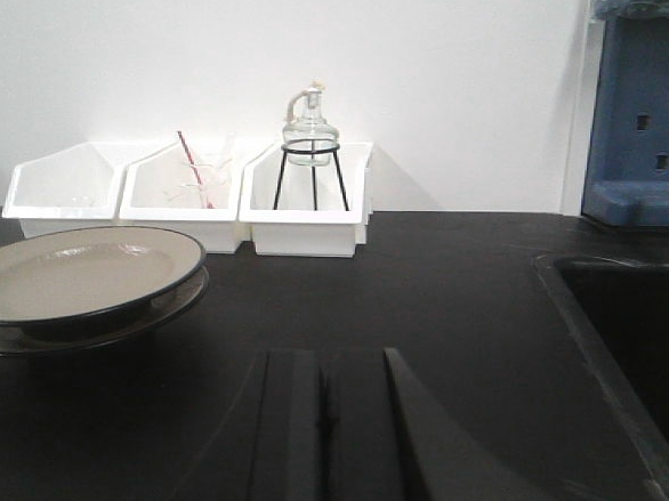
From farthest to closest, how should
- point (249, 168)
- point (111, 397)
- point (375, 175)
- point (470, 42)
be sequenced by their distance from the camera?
point (375, 175), point (470, 42), point (249, 168), point (111, 397)

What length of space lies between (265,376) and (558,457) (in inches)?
13.55

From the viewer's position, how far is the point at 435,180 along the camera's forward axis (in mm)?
897

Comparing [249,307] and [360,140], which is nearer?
[249,307]

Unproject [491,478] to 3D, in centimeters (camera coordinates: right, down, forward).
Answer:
(2.0, 3.0, 7.5)

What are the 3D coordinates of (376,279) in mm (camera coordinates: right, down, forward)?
(49, 34, 662)

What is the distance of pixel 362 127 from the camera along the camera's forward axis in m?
0.880

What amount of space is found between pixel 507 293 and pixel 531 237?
192mm

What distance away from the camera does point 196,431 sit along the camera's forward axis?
1.353 feet

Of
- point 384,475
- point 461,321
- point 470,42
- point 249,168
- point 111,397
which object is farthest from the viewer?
point 470,42

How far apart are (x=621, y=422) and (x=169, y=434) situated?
32.5cm

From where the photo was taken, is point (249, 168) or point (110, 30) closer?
point (249, 168)

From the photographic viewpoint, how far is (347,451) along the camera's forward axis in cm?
8.6

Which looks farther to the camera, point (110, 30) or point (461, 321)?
point (110, 30)

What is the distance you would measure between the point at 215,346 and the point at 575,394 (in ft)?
1.014

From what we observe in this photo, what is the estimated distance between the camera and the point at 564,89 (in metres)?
0.826

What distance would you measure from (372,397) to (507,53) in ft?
2.690

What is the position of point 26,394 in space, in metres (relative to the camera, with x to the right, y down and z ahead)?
(-0.249, 0.117, 0.461)

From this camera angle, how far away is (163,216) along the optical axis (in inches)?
28.50

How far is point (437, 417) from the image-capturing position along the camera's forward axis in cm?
9.0

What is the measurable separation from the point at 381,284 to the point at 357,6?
16.91 inches

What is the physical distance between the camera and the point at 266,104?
0.886m

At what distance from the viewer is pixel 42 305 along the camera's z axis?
50.5cm
